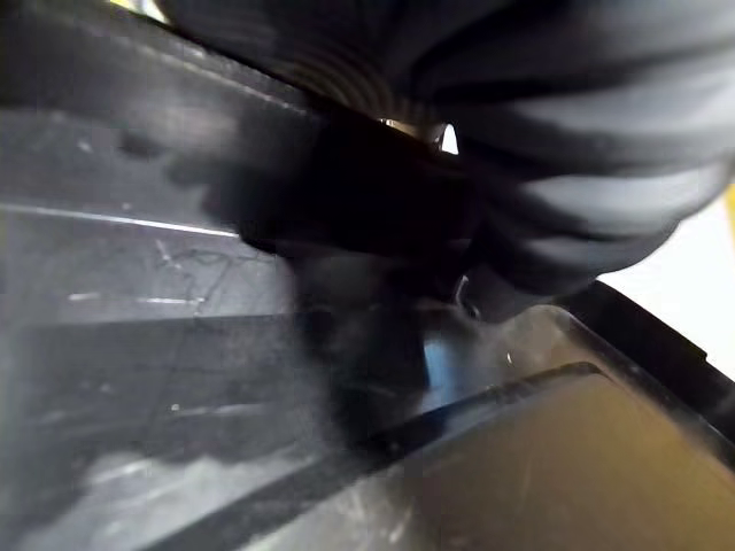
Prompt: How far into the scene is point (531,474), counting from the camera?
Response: 9.5 cm from the camera.

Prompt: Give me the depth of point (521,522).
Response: Roughly 8.2 cm.

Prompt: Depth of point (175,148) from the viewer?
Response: Roughly 8.6 cm.

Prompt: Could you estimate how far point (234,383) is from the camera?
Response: It's roughly 7.6 cm from the lens.

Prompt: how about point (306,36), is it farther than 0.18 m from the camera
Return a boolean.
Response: false

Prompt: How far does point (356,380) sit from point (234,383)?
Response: They're about 3.0 cm apart.

